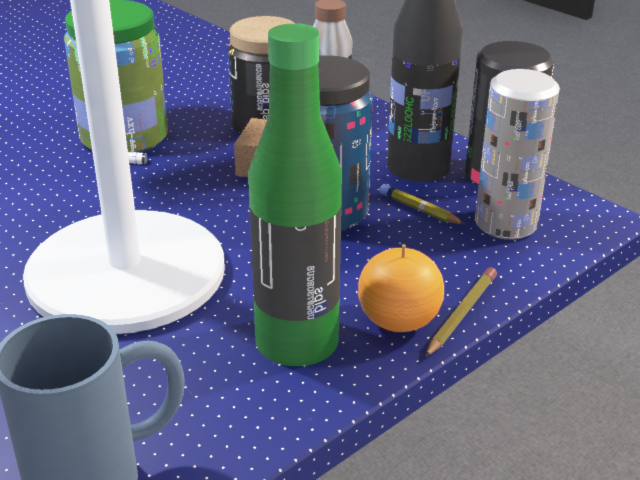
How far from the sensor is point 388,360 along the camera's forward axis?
2.143ft

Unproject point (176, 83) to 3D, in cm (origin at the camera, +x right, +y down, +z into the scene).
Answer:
(-16.1, -17.5, 104.4)

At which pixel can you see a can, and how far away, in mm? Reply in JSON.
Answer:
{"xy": [515, 152], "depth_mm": 733}

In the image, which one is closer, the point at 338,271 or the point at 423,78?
the point at 338,271

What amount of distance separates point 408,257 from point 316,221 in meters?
0.100

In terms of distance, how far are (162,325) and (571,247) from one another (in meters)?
0.341

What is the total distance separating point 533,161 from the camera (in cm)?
73.8

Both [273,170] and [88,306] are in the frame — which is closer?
[273,170]

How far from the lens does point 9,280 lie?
73.0 centimetres

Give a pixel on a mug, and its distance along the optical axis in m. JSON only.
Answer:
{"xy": [80, 412], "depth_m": 0.489}

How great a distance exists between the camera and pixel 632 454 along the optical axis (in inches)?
59.20

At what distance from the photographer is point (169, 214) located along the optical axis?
2.580 feet

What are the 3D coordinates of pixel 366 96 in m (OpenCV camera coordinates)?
(0.037, -0.114, 0.740)

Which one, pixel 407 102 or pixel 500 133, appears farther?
pixel 407 102

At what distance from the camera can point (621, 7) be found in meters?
3.261

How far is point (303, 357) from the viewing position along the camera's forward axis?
0.644m

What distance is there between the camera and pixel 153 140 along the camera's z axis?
904mm

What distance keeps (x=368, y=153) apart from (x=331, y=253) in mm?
180

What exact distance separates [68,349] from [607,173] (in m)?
1.943
